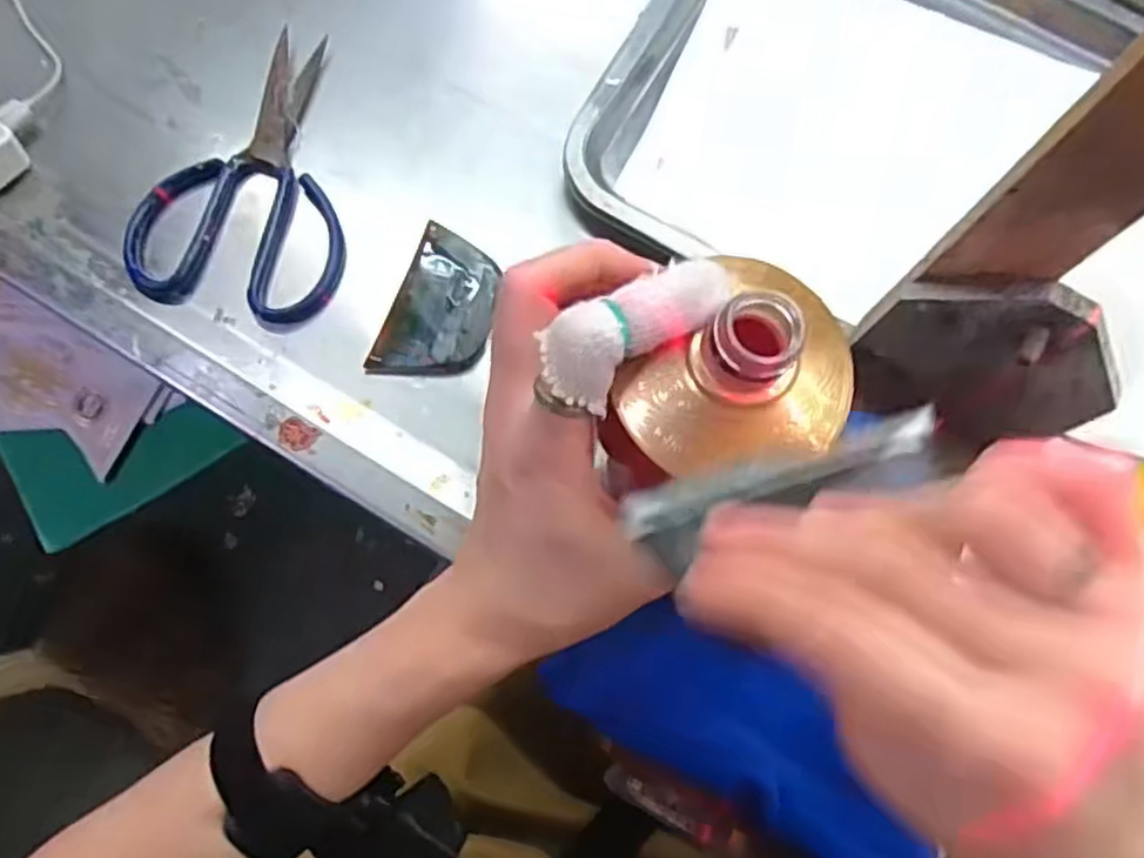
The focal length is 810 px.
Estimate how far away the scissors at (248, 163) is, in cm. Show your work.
Edges: (285, 27), (285, 329)
Actual size parallel to the image plane ≈ 16.8 cm
Apparent size = 329 − 27 = 302 px
Depth = focal length × actual size ÷ apparent size = 810 × 16.8 ÷ 302 = 45.1 cm
